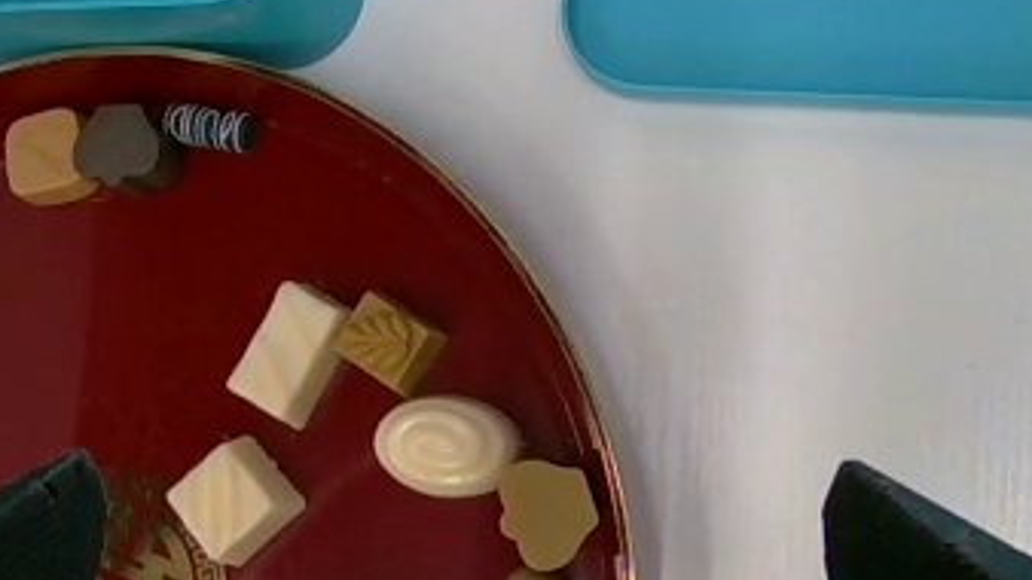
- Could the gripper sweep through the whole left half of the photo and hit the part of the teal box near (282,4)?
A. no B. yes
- B.
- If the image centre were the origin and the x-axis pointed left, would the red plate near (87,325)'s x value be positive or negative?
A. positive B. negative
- A.
